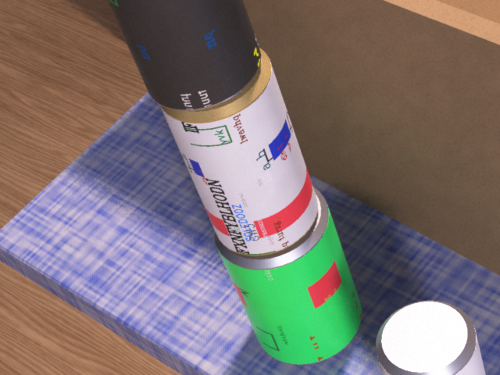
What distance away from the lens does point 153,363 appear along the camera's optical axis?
2.073m

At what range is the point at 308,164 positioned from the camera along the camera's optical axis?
927 mm

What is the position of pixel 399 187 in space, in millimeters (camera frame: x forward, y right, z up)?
(845, 103, 0)

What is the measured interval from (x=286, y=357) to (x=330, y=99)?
176mm

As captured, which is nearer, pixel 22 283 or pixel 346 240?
pixel 346 240

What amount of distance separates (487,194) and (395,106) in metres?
0.080

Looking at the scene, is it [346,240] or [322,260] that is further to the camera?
[346,240]

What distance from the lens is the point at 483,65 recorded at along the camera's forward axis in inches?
26.59

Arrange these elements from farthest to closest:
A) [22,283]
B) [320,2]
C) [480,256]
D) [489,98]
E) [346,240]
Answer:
[22,283] > [346,240] > [480,256] > [320,2] > [489,98]

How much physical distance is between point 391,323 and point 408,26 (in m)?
0.172

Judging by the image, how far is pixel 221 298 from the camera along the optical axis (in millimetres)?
877

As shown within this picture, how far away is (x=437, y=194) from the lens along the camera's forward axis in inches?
32.02

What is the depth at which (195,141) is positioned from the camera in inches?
26.58

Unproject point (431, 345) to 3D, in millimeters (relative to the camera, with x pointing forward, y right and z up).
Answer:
(638, 94, -82)

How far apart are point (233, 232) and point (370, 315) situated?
0.491ft

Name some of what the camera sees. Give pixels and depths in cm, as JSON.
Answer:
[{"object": "can", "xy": [299, 294], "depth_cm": 76.2}]

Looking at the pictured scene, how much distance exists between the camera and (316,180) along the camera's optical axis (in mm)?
933

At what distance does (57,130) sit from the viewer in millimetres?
2565
